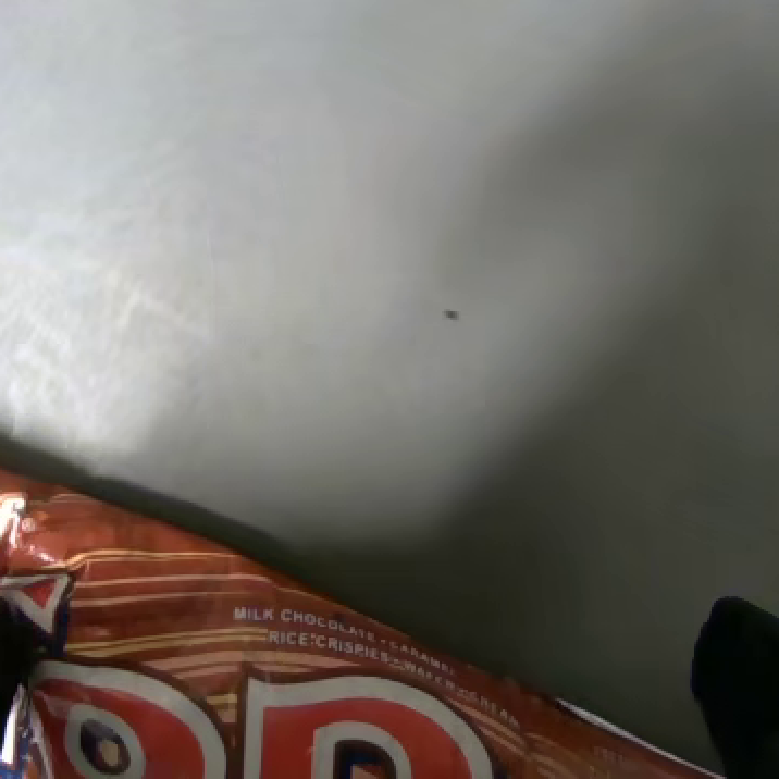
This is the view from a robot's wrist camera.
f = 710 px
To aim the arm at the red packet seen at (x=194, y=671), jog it 2.0 centimeters left and 0.2 centimeters down.
